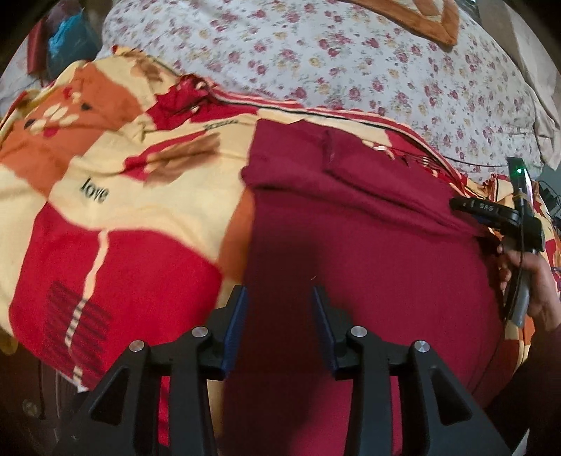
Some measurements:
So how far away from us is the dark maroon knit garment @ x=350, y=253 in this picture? 7.2 in
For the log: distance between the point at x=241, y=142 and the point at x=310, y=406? 11.7 in
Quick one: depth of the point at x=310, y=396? 4.6 in
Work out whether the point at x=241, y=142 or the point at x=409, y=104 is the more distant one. The point at x=409, y=104
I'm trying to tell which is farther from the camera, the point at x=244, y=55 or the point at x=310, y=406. The point at x=244, y=55
